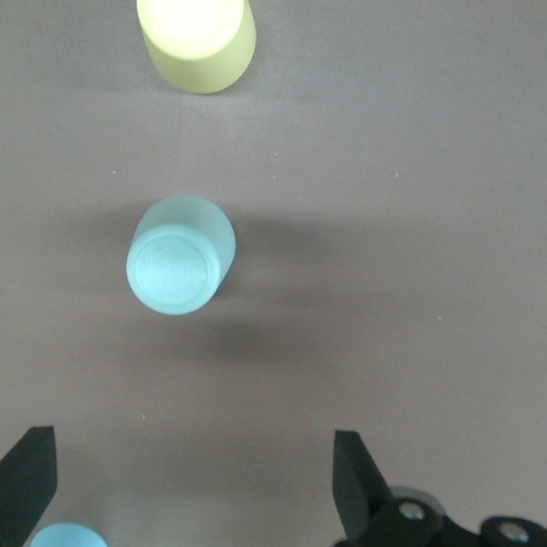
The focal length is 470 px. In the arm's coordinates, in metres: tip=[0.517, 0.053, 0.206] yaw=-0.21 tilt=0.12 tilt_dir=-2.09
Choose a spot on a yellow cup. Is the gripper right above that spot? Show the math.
Yellow cup: at (195, 17)
Spot straight below the gripper: (222, 285)
Gap right in the picture ≈ -0.007 m
Gap up in the picture ≈ 0.169 m
Picture right, in the arm's axes = (cos(yaw), sin(yaw)) = (cos(-0.21), sin(-0.21)) = (0.978, -0.208)
Picture up, in the arm's axes = (-sin(yaw), cos(yaw)) = (0.208, 0.978)
Move = gap right × picture right + gap up × picture up = -0.007 × (0.978, -0.208) + 0.169 × (0.208, 0.978) = (0.028, 0.167) m
Goal = tip + move = (0.517, 0.053) + (0.028, 0.167) = (0.545, 0.220) m
Length of the move = √(0.028² + 0.167²) = 0.169 m
Lined up (within 0.02 m)? 0.169 ≥ 0.02, so no
